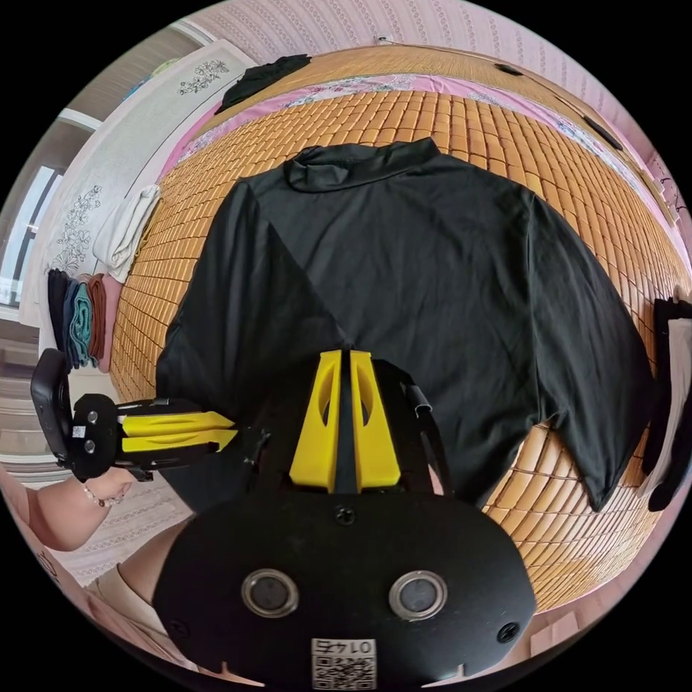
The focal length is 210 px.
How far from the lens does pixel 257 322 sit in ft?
0.649

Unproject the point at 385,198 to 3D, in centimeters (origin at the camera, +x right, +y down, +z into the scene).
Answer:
(3.8, -14.5, 17.4)

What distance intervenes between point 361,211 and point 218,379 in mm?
232

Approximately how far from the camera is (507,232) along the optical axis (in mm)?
135

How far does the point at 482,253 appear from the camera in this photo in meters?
0.143

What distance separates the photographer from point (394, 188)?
17.1 centimetres

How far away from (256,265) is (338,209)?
0.105 metres

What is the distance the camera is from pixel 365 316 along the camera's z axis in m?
0.170

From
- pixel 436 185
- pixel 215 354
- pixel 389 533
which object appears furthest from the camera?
pixel 215 354

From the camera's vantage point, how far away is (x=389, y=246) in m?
0.170

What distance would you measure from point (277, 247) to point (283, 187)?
0.305 feet

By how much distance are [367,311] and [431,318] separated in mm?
52

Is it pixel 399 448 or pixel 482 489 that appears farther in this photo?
pixel 482 489

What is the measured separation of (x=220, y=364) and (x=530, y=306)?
303 mm

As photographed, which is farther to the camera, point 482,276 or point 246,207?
point 246,207

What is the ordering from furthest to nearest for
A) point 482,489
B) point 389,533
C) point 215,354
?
1. point 215,354
2. point 482,489
3. point 389,533

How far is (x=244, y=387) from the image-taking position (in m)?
0.191

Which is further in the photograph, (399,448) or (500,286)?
(500,286)

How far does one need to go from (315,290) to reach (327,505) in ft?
0.561

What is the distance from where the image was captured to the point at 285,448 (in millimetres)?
66

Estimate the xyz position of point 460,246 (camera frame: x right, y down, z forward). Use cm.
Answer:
(9.7, -8.6, 15.0)

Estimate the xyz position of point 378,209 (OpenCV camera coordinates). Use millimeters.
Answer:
(31, -133, 176)

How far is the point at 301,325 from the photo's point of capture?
184 millimetres
